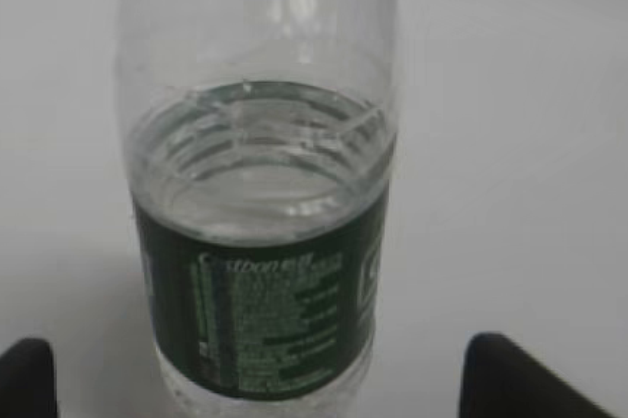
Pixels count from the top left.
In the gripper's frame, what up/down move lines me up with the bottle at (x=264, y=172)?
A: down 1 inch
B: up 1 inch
B
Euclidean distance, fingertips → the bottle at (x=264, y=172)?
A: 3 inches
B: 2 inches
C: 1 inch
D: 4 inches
B
